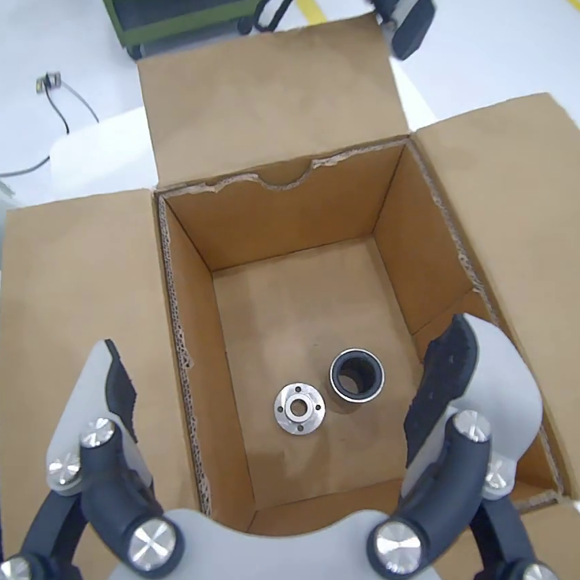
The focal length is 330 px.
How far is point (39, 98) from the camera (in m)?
1.382
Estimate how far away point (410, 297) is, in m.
0.359
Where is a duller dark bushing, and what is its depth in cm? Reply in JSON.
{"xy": [357, 374], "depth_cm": 33.6}
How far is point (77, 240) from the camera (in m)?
0.252
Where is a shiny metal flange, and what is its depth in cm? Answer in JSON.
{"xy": [300, 408], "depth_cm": 36.6}
